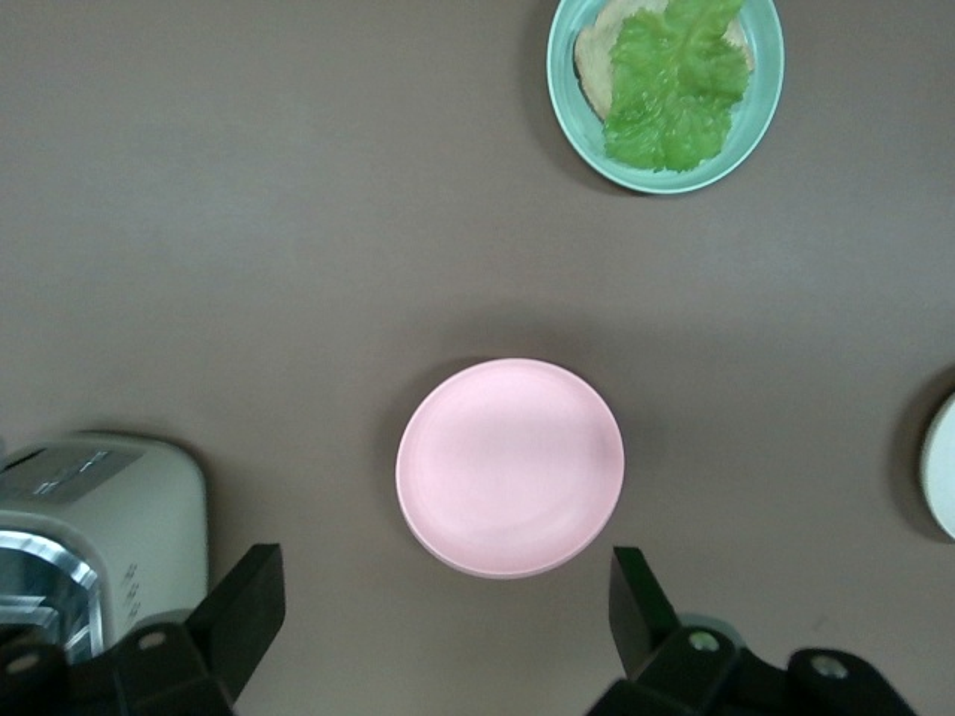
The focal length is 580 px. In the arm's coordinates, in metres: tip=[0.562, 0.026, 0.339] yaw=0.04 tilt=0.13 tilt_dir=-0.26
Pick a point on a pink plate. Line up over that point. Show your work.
Pink plate: at (512, 451)
Where the gripper would land: (422, 388)
Error right in the image: about 0.078 m
Error up in the image: about -0.060 m
Image right, in the arm's axes = (cos(yaw), sin(yaw)) = (cos(0.04), sin(0.04)) = (0.999, 0.040)
Image up, in the arm's axes = (-sin(yaw), cos(yaw)) = (-0.040, 0.999)
Move = error right * image right + error up * image up = 0.078 * (0.999, 0.040) + (-0.060) * (-0.040, 0.999) = (0.080, -0.057) m
Goal = tip + move = (0.562, 0.026) + (0.080, -0.057) = (0.642, -0.031) m
Distance to move = sqrt(0.080^2 + (-0.057)^2) = 0.098 m
Lined up already (within 0.02 m)? 0.098 >= 0.02, so no
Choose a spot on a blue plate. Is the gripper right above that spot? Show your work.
Blue plate: at (582, 126)
Where the gripper would land: (422, 388)
Error right in the image: about 0.136 m
Error up in the image: about 0.213 m
Image right, in the arm's axes = (cos(yaw), sin(yaw)) = (cos(0.04), sin(0.04)) = (0.999, 0.040)
Image up, in the arm's axes = (-sin(yaw), cos(yaw)) = (-0.040, 0.999)
Move = error right * image right + error up * image up = 0.136 * (0.999, 0.040) + 0.213 * (-0.040, 0.999) = (0.127, 0.218) m
Goal = tip + move = (0.562, 0.026) + (0.127, 0.218) = (0.689, 0.244) m
Distance to move = sqrt(0.127^2 + 0.218^2) = 0.252 m
Lined up (within 0.02 m)? 0.252 >= 0.02, so no
